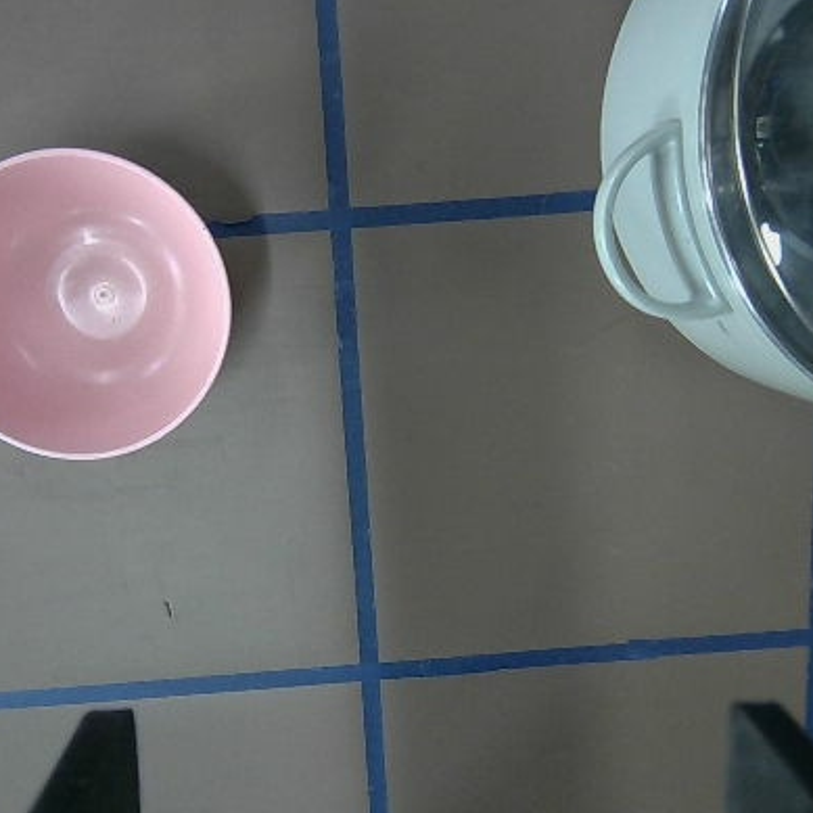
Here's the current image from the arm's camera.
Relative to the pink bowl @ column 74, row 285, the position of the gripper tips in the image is lower.
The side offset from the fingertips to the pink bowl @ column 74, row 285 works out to 14.4 centimeters to the left.
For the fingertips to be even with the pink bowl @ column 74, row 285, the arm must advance 30.9 centimeters.
